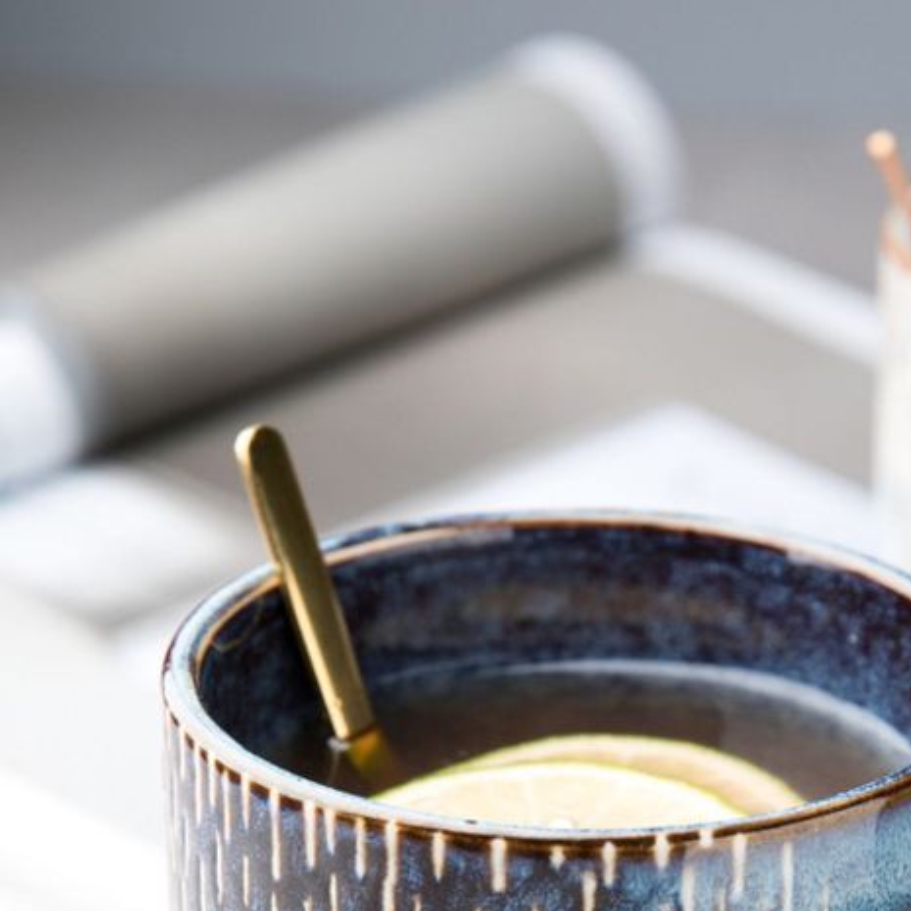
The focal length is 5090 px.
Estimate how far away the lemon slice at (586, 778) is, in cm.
55.2
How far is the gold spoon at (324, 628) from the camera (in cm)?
55.4
